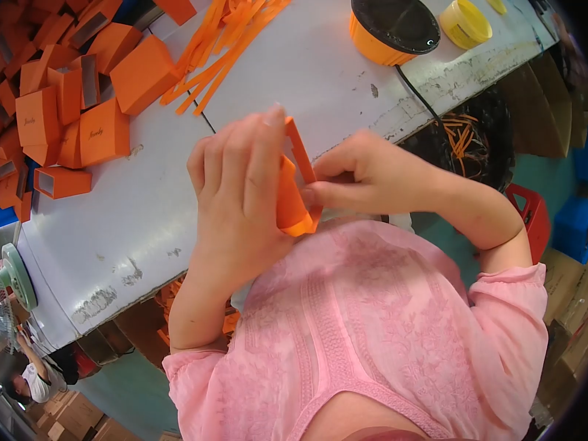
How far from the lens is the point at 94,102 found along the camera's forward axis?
22.5 cm

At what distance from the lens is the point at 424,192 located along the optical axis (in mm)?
161

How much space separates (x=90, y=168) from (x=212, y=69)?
0.27 m

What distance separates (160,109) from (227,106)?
105mm

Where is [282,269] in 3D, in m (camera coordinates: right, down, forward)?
(-0.015, 0.068, 0.310)

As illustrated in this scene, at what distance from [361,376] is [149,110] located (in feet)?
1.34

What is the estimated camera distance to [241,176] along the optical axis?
0.14 meters

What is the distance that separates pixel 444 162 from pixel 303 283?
55.7cm

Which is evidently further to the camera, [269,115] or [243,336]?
[243,336]

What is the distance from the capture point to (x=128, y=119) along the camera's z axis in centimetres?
25.1

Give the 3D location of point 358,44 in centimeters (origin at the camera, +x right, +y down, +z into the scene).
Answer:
(9.2, -23.0, 22.3)

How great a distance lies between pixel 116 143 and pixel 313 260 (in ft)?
1.06

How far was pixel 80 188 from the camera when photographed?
274 mm

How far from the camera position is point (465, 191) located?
16.9 centimetres

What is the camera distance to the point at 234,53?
0.24 metres

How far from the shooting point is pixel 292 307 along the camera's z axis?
22.6 cm

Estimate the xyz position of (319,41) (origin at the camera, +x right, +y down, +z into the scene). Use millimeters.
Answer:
(40, -241, 236)

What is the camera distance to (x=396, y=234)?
300mm

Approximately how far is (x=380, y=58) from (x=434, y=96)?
0.10 m
